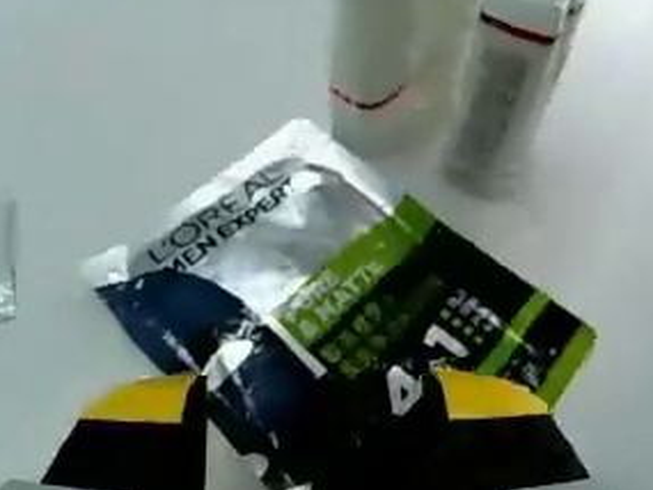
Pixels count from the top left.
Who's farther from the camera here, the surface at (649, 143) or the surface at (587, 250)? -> surface at (649, 143)
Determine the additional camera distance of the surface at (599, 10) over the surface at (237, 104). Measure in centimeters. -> 8.8
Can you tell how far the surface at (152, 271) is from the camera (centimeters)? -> 17.2
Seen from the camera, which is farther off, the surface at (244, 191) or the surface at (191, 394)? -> surface at (244, 191)
